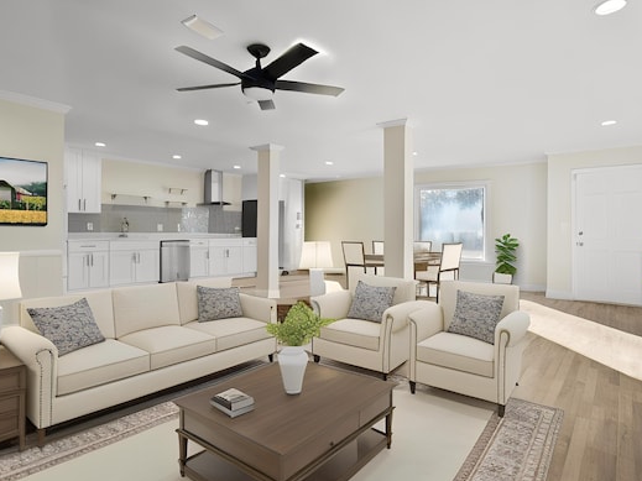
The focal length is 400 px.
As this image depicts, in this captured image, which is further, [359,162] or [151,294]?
[359,162]

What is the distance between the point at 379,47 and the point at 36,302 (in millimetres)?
3147

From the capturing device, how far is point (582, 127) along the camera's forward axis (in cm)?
529

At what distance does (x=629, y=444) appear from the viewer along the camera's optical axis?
91.2 inches

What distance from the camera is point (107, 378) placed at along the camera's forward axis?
262 cm

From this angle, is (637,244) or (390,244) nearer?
(390,244)

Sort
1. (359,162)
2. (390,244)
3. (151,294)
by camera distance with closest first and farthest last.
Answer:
(151,294), (390,244), (359,162)

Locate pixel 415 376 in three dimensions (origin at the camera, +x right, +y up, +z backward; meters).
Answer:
(0.73, -1.05, -3.05)

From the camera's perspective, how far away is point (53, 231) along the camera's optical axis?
479cm

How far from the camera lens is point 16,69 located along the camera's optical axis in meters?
3.67

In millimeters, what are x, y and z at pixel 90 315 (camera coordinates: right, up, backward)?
(-1694, -555, -3002)

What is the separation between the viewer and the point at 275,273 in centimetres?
661

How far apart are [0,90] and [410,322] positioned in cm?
470

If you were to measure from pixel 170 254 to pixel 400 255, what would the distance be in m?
5.45

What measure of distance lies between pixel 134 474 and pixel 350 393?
3.94 feet

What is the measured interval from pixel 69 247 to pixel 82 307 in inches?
176

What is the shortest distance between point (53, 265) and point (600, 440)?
549cm

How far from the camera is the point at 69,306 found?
2.94m

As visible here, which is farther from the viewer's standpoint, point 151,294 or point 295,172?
point 295,172

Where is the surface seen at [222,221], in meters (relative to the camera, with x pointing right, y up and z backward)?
(-2.46, 0.47, -9.98)

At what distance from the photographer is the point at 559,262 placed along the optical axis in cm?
687

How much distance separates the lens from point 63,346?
2727mm

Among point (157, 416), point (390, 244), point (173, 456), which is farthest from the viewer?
point (390, 244)
